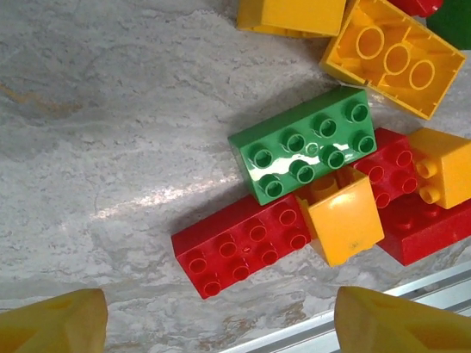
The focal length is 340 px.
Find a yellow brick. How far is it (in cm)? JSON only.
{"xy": [293, 4], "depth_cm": 11.8}
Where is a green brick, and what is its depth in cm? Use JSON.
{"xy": [297, 146], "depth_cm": 15.0}
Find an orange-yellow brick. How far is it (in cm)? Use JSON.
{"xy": [337, 202], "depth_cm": 15.3}
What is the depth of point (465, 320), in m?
0.068
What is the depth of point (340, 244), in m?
0.162
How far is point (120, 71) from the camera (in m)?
0.143
